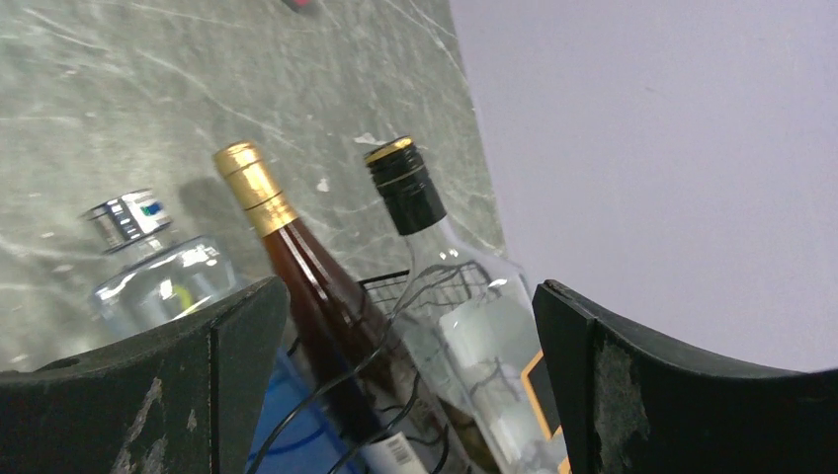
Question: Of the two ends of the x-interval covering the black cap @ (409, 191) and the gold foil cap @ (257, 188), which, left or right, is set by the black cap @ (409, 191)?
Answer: right

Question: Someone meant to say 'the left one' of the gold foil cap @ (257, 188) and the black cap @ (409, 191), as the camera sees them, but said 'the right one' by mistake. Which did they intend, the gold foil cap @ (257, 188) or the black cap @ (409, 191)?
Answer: the gold foil cap

